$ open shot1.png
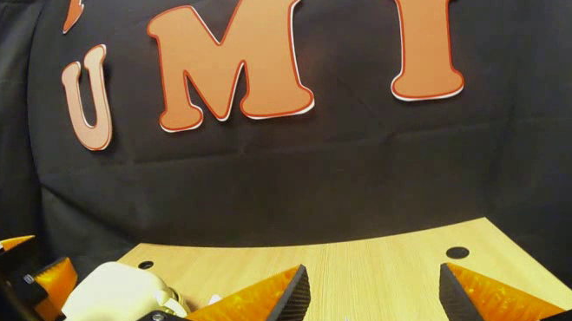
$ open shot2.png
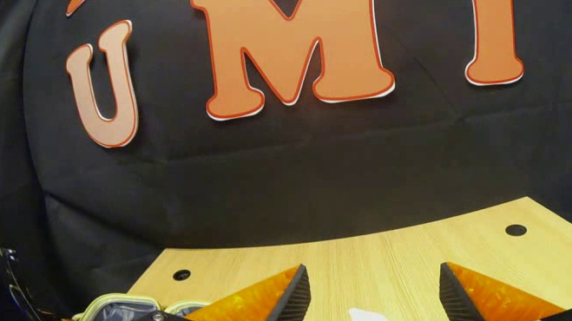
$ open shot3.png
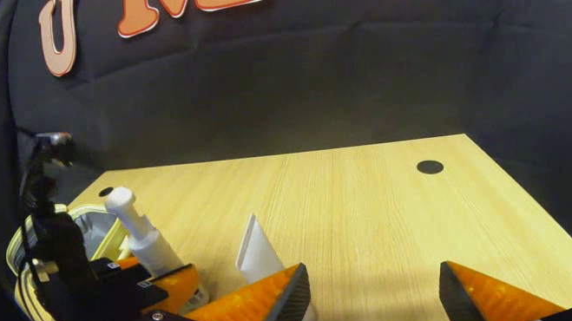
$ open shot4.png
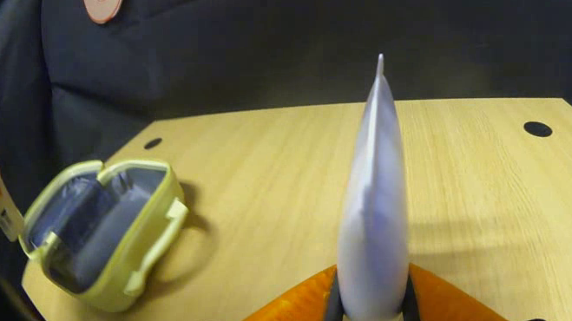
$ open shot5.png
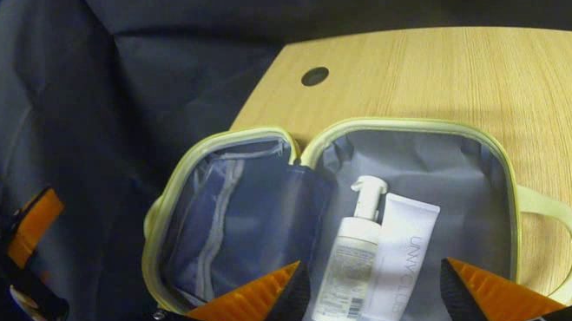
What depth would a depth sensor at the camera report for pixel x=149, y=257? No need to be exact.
~329 mm.

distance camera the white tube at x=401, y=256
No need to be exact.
~226 mm.

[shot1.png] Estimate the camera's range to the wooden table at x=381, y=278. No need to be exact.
~487 mm.

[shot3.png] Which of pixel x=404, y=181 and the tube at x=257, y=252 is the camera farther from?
Pixel x=404, y=181.

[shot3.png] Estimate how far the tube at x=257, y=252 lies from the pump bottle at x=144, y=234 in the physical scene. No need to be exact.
~128 mm.

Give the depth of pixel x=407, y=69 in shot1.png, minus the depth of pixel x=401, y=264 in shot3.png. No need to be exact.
185 mm.

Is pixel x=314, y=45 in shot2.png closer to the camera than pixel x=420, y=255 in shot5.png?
Nope.

